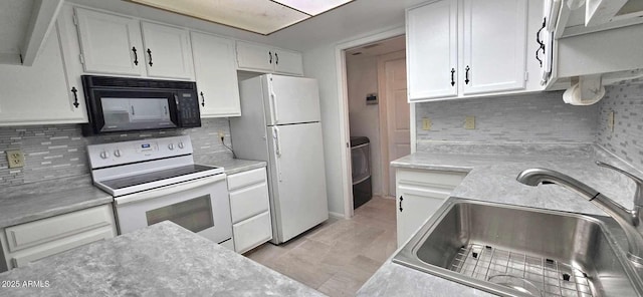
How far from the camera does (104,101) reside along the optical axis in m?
1.84

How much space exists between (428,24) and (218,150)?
2221mm

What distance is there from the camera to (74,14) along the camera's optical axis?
1699 millimetres

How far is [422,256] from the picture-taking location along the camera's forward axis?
75 cm

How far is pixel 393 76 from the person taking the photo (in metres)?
3.62

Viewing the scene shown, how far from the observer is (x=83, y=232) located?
5.09 ft

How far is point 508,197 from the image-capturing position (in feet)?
3.52

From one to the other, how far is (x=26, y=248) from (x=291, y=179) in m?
1.78

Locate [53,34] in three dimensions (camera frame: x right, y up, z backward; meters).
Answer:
(-1.65, 0.70, -1.63)

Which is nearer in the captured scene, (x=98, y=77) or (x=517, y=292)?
(x=517, y=292)

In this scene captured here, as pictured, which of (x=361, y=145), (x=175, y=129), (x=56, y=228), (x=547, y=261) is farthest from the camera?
(x=361, y=145)

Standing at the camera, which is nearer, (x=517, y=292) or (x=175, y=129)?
(x=517, y=292)

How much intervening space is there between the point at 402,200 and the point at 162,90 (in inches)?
81.1

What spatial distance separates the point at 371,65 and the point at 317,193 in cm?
203

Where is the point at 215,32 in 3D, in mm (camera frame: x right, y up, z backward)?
(-946, 1036, -2375)

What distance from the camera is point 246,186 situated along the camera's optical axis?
2.39m

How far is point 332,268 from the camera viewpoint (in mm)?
2145

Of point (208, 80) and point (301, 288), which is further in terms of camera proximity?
point (208, 80)

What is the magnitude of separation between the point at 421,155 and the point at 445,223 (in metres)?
1.43

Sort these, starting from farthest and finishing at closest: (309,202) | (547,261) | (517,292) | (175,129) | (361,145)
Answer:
(361,145) → (309,202) → (175,129) → (547,261) → (517,292)

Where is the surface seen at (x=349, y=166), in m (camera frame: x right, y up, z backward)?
(0.32, -0.20, -3.06)

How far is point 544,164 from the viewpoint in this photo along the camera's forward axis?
5.49ft

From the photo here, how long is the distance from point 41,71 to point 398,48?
11.0 feet
